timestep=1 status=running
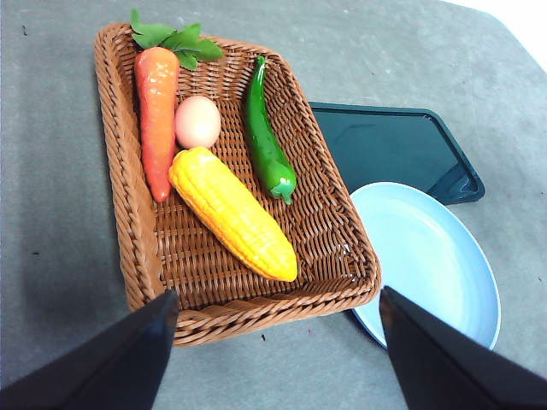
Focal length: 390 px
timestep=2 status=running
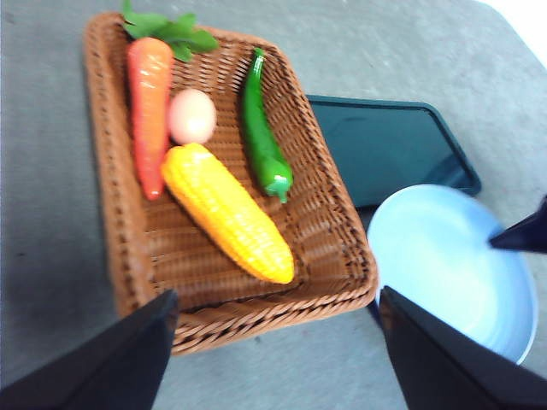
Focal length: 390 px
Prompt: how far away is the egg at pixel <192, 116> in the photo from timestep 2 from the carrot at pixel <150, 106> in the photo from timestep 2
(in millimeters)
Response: 36 mm

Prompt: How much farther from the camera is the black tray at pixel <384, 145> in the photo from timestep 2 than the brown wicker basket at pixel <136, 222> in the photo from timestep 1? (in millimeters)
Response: 254 mm

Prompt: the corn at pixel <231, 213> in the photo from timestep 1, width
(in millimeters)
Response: 44 mm

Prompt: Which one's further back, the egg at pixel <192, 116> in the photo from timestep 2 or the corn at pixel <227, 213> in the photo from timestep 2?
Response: the egg

